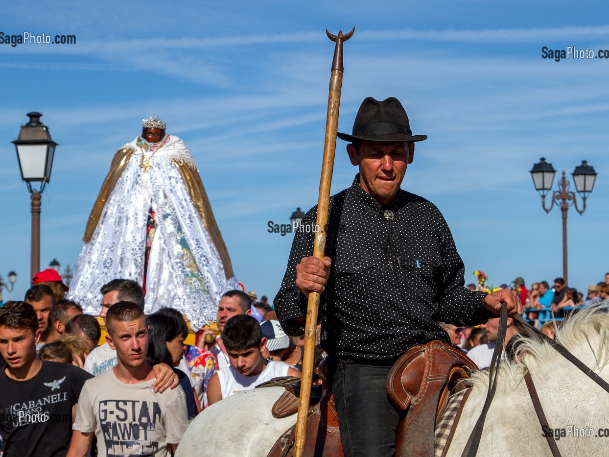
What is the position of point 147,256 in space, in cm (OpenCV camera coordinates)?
(-302, 55, 1445)

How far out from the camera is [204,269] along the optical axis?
1414 centimetres

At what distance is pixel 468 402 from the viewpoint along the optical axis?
359 centimetres

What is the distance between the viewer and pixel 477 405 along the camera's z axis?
11.5ft

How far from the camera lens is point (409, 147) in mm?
4030

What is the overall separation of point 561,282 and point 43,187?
11.3 metres

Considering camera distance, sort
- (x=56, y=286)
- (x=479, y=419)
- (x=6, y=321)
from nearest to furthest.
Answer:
(x=479, y=419) < (x=6, y=321) < (x=56, y=286)

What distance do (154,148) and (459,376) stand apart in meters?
11.5

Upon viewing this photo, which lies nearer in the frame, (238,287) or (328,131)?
(328,131)

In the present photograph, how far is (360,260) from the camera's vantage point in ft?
12.5

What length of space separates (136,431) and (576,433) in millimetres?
2809

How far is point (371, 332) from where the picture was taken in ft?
12.3

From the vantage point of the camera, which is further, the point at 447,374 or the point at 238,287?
the point at 238,287

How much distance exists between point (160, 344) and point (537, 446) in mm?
3566

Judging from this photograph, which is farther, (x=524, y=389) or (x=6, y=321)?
(x=6, y=321)

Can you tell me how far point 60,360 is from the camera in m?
6.27

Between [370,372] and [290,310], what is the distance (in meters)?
0.52

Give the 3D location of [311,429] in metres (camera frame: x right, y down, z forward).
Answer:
(0.04, 1.05, 3.93)

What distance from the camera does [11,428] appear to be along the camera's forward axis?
16.2 ft

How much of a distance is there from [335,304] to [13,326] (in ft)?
8.08

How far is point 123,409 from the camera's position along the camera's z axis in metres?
4.84

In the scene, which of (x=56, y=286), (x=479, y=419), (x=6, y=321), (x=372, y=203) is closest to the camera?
(x=479, y=419)

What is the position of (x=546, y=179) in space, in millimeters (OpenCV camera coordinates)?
(4969, -1015, 15373)
